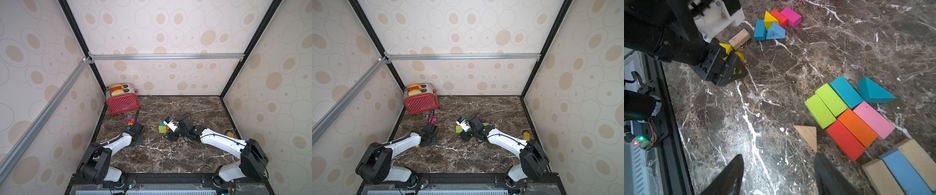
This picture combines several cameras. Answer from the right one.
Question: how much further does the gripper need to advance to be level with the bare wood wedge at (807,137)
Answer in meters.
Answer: Roughly 0.079 metres.

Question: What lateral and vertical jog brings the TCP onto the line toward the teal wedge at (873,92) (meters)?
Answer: Just 0.164 metres to the right and 0.009 metres up.

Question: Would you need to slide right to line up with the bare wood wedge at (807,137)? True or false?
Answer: true

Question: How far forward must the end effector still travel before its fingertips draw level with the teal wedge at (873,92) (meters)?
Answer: 0.114 metres from the fingertips.

